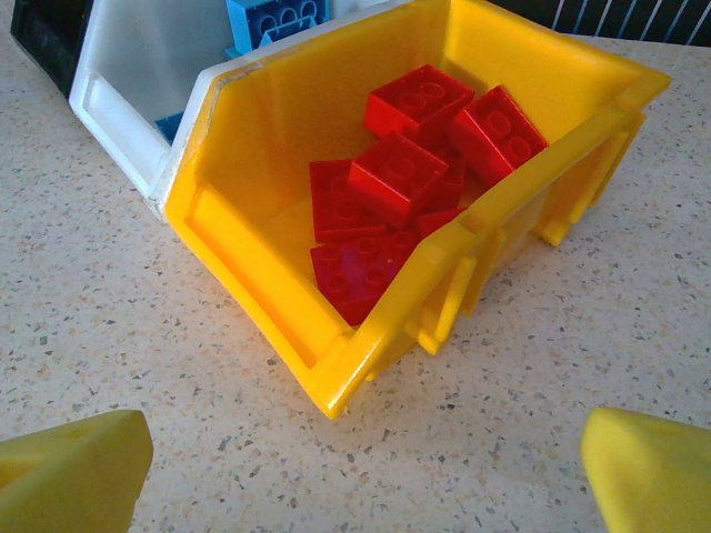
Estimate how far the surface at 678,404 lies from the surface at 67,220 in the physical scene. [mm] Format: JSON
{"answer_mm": 302}

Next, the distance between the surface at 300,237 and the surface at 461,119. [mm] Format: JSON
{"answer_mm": 97}

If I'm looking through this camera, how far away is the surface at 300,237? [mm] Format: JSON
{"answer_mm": 219}

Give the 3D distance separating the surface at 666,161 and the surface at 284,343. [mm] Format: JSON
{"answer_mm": 254}

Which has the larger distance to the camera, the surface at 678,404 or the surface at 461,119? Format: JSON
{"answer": "surface at 461,119"}

